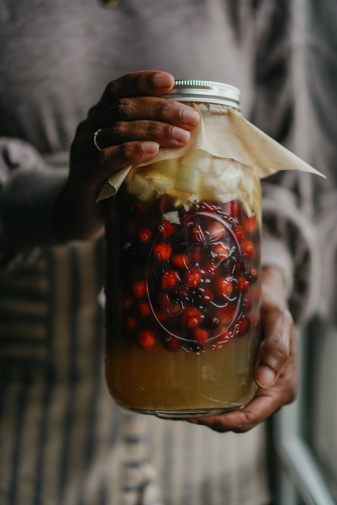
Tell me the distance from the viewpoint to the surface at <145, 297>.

Approximately 18.2 inches.

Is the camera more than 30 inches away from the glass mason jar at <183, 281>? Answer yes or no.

No

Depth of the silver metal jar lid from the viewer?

18.4 inches from the camera.

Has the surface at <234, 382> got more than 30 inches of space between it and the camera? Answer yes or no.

No

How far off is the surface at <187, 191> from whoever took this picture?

Its depth is about 18.0 inches.

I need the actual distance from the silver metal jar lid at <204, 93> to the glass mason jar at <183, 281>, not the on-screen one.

Somewhere around 5.6 inches.

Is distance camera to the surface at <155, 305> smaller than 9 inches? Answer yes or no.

No

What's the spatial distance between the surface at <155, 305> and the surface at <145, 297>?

Close to 0.4 inches.

